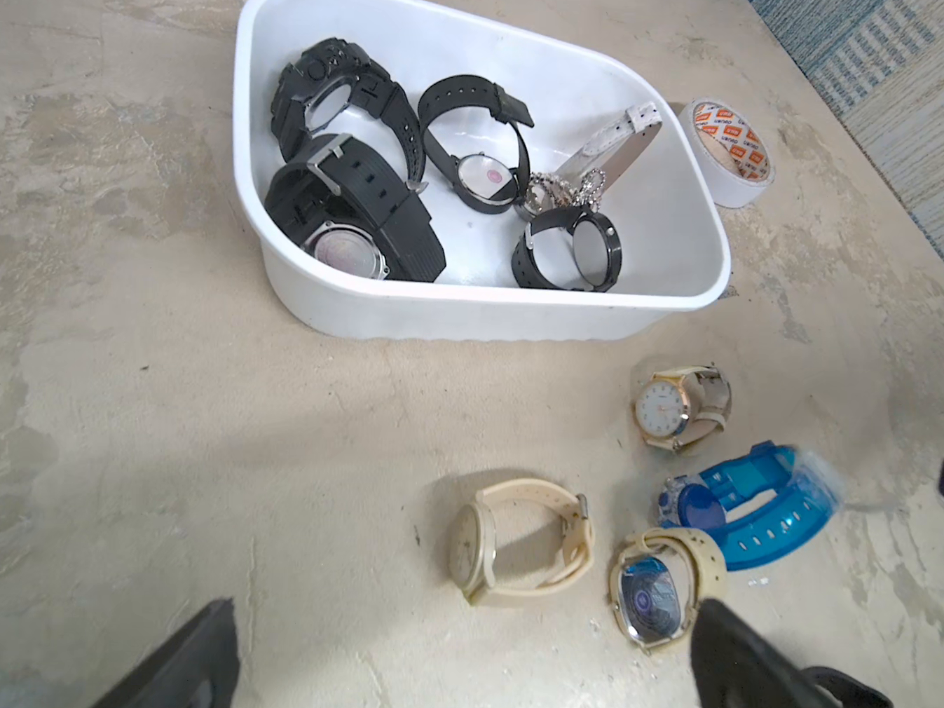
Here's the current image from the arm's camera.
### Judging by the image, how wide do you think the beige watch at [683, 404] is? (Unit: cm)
about 4.2 cm

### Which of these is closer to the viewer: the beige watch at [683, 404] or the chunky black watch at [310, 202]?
the chunky black watch

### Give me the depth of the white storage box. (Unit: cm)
about 25.3 cm

